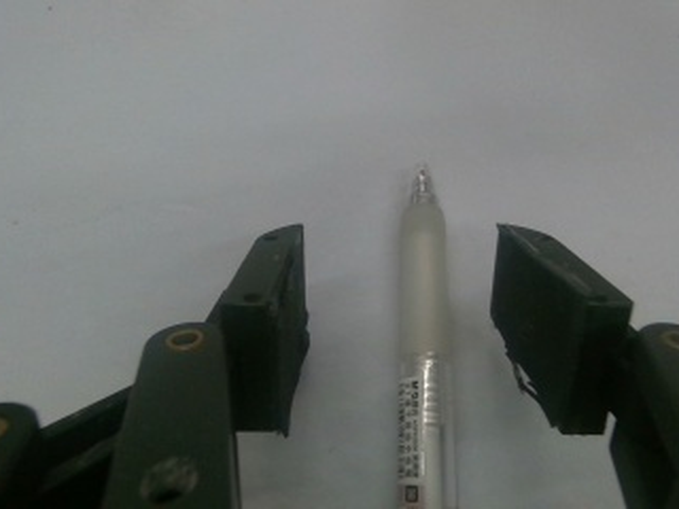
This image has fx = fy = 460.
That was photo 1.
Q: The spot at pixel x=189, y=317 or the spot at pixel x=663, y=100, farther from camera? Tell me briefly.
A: The spot at pixel x=663, y=100 is the more distant one.
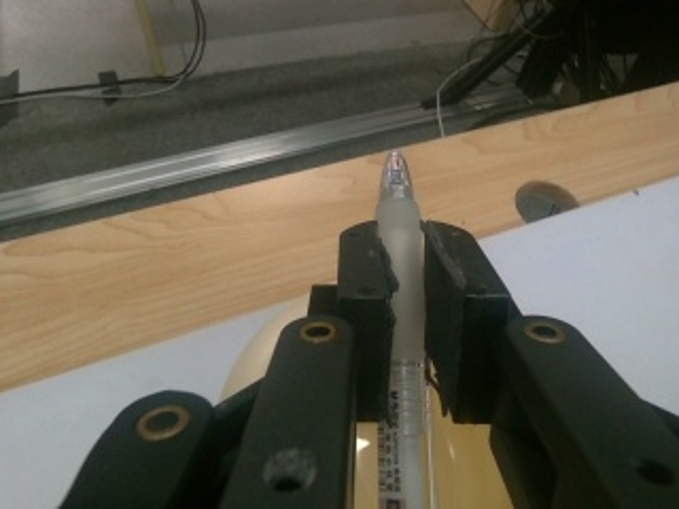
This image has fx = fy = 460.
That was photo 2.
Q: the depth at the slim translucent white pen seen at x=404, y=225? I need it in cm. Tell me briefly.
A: Close to 9.4 centimeters.
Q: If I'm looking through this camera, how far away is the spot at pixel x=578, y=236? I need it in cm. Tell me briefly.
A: Maybe 28.2 centimeters.
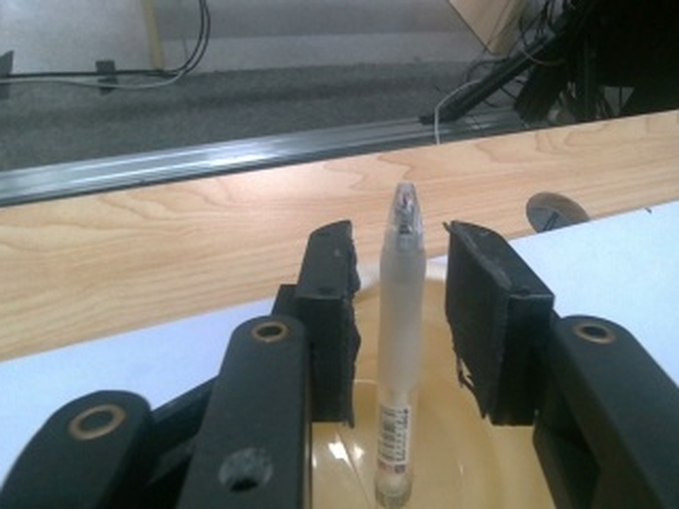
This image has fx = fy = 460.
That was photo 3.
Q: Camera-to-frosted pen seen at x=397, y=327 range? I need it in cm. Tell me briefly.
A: About 10.9 centimeters.
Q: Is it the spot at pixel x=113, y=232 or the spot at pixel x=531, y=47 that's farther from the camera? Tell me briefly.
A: Probably the spot at pixel x=531, y=47.
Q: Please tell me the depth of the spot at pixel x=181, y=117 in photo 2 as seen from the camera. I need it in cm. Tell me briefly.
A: Estimated at 123.7 centimeters.
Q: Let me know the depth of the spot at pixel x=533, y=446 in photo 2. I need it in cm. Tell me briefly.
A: It's roughly 6.6 centimeters from the lens.
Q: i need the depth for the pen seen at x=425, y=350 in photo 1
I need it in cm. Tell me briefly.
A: It's 10.1 centimeters away.
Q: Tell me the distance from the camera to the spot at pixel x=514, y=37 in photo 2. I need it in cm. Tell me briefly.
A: The depth is 127.0 centimeters.
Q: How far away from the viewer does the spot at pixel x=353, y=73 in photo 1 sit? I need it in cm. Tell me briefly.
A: 15.5 centimeters, roughly.
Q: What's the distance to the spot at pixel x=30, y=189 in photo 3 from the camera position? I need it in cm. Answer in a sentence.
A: The spot at pixel x=30, y=189 in photo 3 sits about 101.3 centimeters away.
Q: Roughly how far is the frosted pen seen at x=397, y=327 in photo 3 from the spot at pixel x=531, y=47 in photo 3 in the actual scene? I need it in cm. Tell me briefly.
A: About 141.3 centimeters apart.
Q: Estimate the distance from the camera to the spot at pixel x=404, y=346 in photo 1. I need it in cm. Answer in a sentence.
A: The camera is 10.4 centimeters from the spot at pixel x=404, y=346 in photo 1.
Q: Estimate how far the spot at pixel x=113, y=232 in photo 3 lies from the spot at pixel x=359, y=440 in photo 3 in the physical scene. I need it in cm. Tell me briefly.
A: Around 17.5 centimeters, point to point.
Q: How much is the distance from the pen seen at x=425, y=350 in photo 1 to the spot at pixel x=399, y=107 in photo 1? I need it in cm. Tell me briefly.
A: My estimate is 8.3 centimeters.
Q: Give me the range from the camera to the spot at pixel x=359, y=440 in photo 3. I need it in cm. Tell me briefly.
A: 18.7 centimeters, roughly.
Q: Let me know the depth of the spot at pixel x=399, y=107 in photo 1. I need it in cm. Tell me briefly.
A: I'd say 14.8 centimeters.
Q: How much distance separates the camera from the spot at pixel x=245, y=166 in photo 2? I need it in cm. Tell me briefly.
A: Roughly 116.4 centimeters.
